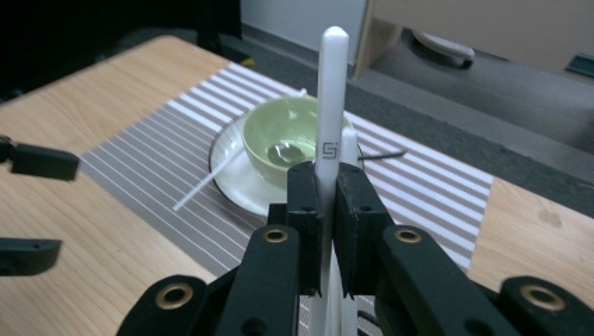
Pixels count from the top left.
### what is distance of pixel <268, 16> to the camera
Roughly 1.669 m.

### Estimate, in the real 3D scene, the distance from pixel <268, 16> to pixel <336, 16>.
The distance is about 0.431 m.

### Work out how far pixel <147, 135> is from pixel <516, 259>.
Straight line: 0.468 m.

### How far back is pixel <250, 39> relative to pixel <336, 16>, as seen by the camera?
It's 0.374 m farther away.

### How far does the camera sit from pixel <147, 135>?
Depth: 0.416 m.

### What depth would a depth sensor at the camera report for pixel <517, 21>?
It's about 1.072 m away.

### Depth of pixel <516, 259> from the viewer?
It's 0.317 m away.

### How far does pixel <174, 220> lie from the point of view of this shot?
It's roughly 0.330 m from the lens.

